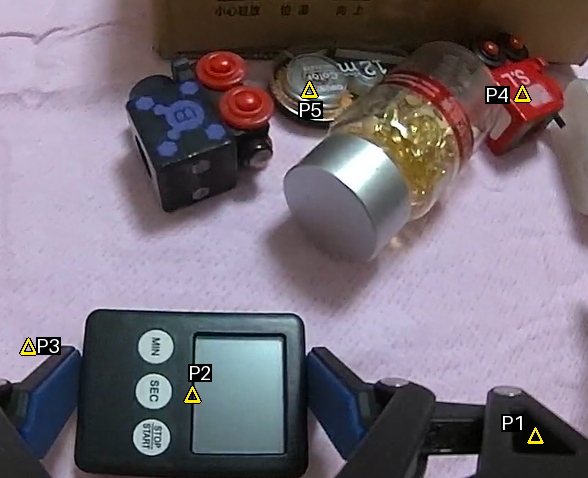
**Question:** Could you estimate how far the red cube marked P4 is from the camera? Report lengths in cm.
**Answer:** roughly 21.0 centimetres

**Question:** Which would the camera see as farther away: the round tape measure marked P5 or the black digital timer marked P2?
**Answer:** the round tape measure

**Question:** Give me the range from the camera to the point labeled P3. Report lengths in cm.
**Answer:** roughly 15.0 centimetres

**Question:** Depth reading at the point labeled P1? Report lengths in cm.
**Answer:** roughly 8.5 centimetres

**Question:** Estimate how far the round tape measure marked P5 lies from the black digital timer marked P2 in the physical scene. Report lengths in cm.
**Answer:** roughly 13.0 centimetres

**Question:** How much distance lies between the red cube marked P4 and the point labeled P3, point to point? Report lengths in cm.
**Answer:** roughly 22.1 centimetres

